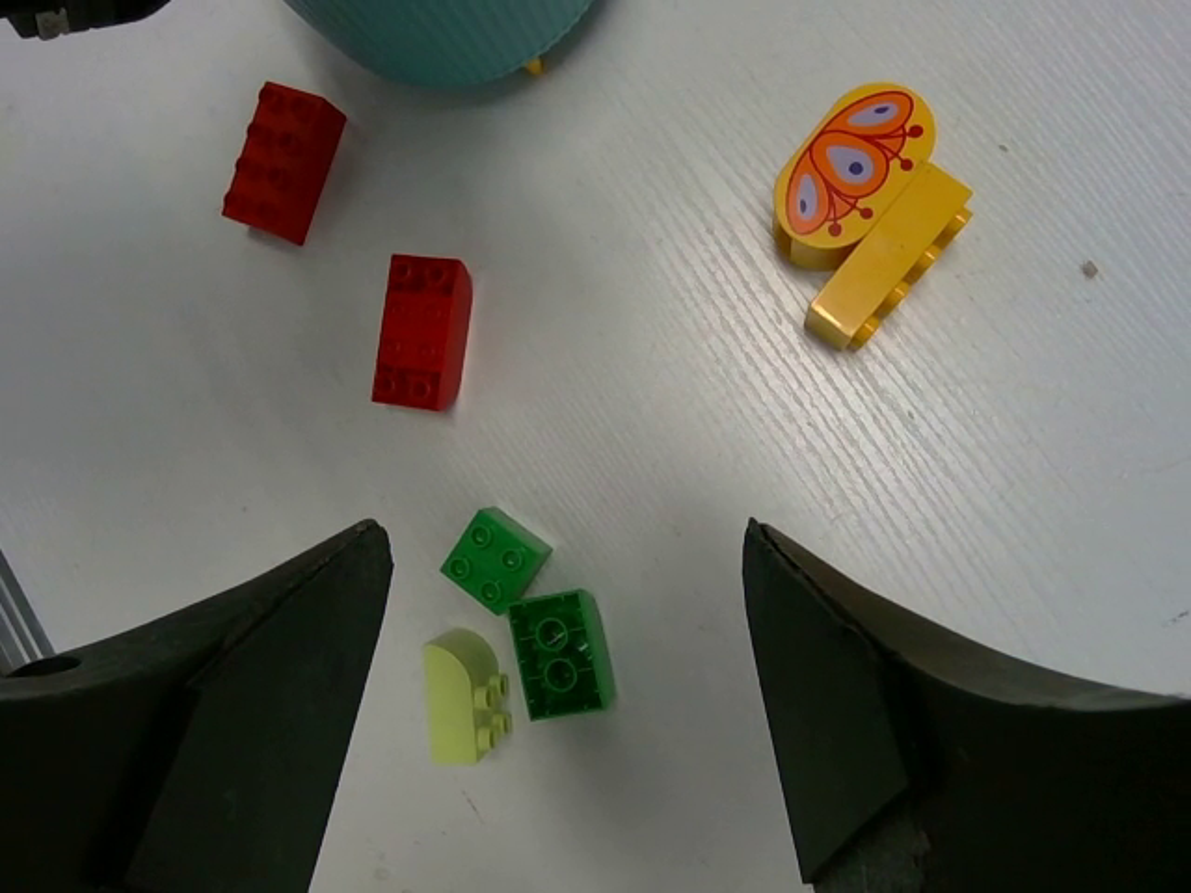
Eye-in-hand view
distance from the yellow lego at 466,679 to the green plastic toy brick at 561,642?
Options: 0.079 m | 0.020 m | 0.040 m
0.040 m
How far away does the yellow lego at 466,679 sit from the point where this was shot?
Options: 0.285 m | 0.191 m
0.285 m
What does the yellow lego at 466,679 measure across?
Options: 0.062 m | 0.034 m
0.034 m
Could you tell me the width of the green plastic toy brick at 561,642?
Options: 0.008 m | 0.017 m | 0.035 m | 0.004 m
0.035 m
